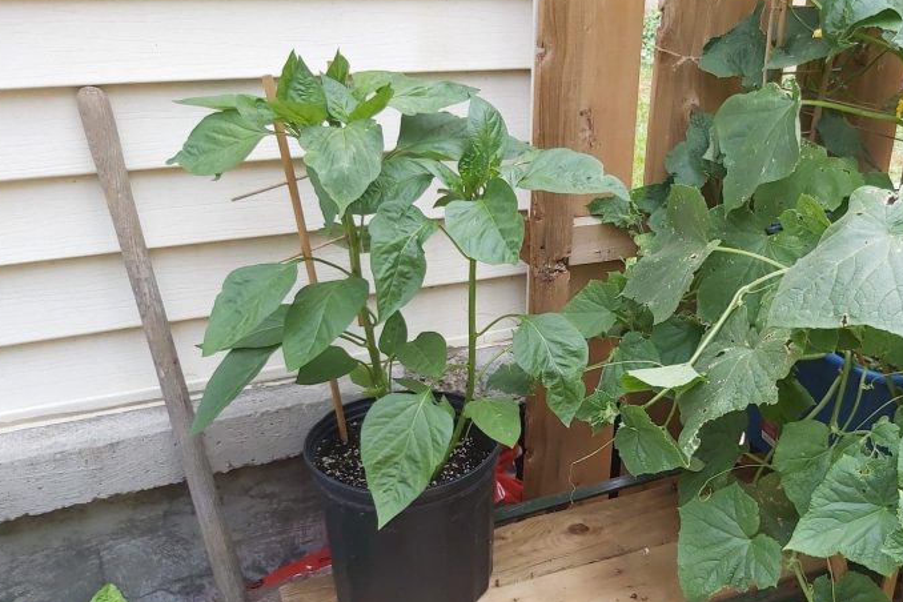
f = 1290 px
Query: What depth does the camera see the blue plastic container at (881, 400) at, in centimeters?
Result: 176.3
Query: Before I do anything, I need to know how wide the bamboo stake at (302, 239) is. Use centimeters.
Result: 1.1
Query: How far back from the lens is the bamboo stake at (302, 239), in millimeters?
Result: 1700
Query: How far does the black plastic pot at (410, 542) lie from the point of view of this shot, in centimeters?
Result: 164.1
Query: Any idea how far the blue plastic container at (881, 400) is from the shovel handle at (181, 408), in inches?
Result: 37.8
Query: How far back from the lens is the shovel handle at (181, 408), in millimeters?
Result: 1778
